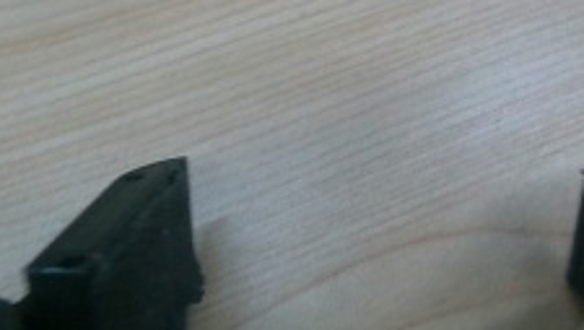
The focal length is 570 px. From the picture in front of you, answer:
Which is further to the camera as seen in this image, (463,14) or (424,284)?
(463,14)

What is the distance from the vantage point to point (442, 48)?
4.97 inches

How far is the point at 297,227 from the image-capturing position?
11.0 centimetres

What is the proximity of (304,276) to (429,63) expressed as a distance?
0.055 metres

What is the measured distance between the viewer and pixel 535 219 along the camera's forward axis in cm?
10.7

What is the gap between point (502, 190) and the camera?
0.110m

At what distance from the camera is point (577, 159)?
0.112m

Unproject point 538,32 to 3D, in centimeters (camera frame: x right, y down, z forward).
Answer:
(5.7, -3.0, 12.6)

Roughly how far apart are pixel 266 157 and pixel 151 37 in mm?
41

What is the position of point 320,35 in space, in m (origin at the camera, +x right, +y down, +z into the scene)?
(0.007, -0.030, 0.130)

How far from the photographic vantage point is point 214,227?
11.2cm

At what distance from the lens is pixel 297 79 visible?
0.410ft

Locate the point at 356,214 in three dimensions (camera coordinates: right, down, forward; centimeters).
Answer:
(1.3, 1.0, 11.1)

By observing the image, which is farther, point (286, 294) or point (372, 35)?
point (372, 35)

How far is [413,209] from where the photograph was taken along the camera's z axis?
11.0cm

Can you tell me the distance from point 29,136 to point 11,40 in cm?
2.6

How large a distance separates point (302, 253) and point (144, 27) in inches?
2.58

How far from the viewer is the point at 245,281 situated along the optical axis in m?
0.107

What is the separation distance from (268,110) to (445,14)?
48 millimetres
